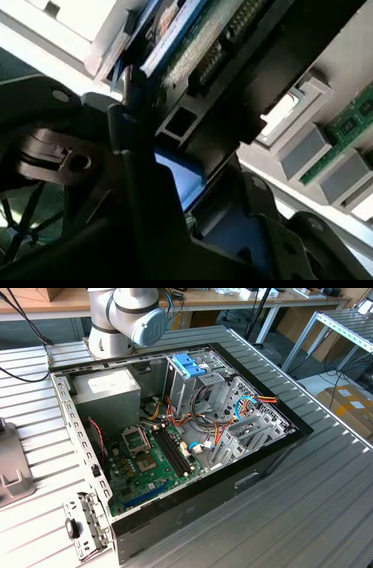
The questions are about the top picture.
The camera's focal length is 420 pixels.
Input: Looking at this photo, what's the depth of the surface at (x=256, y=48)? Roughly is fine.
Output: 11 centimeters
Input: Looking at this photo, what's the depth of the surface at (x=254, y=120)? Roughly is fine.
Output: 12 centimeters
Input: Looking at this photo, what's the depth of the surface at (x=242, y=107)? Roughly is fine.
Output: 12 centimeters
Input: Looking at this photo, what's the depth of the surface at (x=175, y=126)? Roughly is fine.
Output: 12 centimeters
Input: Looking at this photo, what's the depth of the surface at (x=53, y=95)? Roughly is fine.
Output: 11 centimeters
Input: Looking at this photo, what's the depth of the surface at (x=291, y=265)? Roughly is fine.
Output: 10 centimeters
